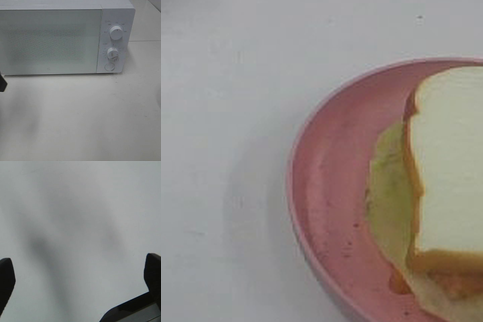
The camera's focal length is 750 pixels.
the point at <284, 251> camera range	0.42 m.
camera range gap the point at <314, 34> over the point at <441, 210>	0.17 m.
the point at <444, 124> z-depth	0.42 m.
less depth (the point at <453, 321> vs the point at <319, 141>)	The point at <453, 321>.
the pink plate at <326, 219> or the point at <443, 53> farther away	The point at <443, 53>.
